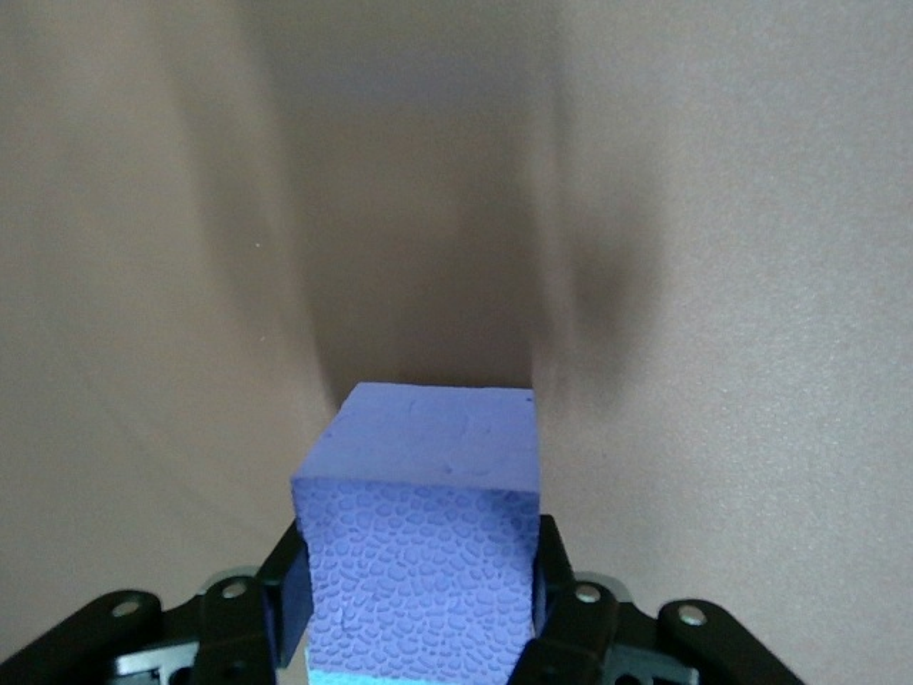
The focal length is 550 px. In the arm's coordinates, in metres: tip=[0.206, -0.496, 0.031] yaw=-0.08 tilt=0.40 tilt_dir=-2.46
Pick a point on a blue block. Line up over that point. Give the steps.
Blue block: pixel (417, 488)
Where the gripper would land: (426, 557)
Gap right in the picture ≈ 0.008 m
Gap up in the picture ≈ 0.042 m
Picture right, in the arm's axes = (cos(yaw), sin(yaw)) = (cos(-0.08), sin(-0.08)) = (0.997, -0.080)
Picture up, in the arm's axes = (-sin(yaw), cos(yaw)) = (0.080, 0.997)
Move = gap right * picture right + gap up * picture up = 0.008 * (0.997, -0.080) + 0.042 * (0.080, 0.997) = (0.011, 0.041) m
Target = tip + move = (0.206, -0.496) + (0.011, 0.041) = (0.217, -0.455) m
Distance to move = sqrt(0.011^2 + 0.041^2) = 0.042 m
Lined up to begin with (within 0.02 m)? 0.042 >= 0.02, so no
